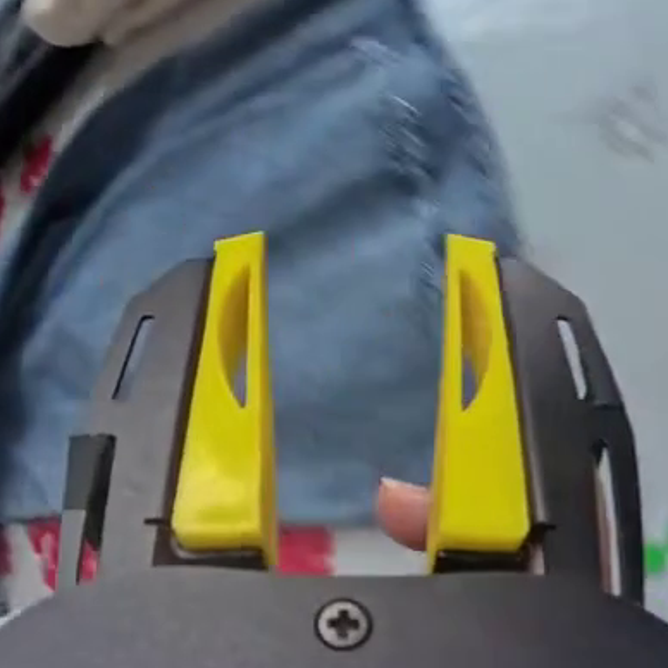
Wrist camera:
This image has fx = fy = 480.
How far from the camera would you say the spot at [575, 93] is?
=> Roughly 208 millimetres
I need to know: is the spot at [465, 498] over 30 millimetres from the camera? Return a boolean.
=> True
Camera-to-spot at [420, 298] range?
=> Roughly 239 millimetres
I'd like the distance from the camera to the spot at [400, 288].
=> Roughly 246 millimetres
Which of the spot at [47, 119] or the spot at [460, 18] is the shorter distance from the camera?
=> The spot at [460, 18]
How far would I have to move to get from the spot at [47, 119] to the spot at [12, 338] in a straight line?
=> Roughly 256 millimetres
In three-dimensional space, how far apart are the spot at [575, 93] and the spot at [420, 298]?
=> Roughly 132 millimetres
